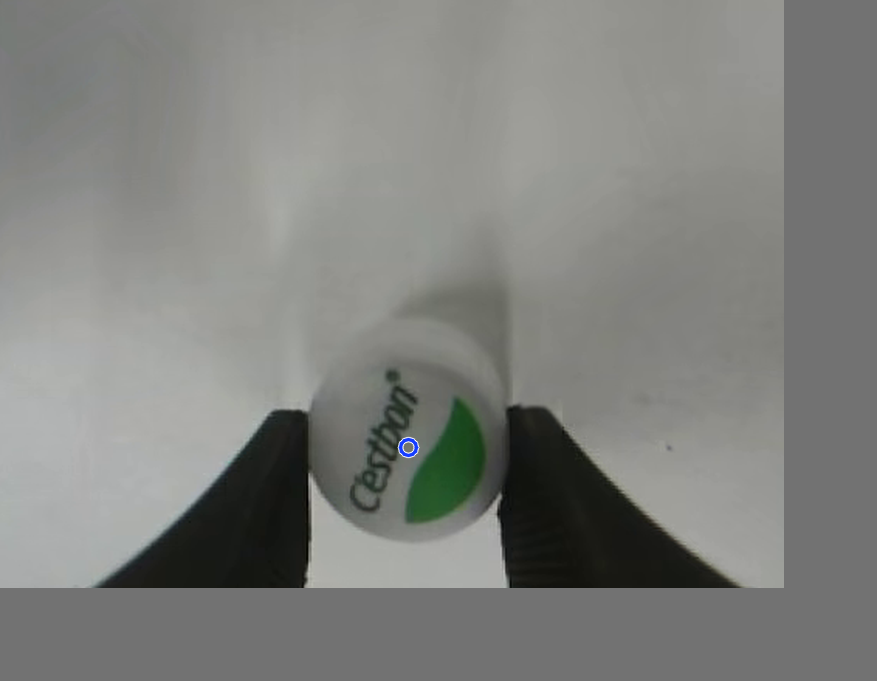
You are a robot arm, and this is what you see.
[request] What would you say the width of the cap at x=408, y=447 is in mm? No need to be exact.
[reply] I'd estimate 30 millimeters.
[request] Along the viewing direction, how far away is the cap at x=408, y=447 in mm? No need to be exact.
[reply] Approximately 113 millimeters.
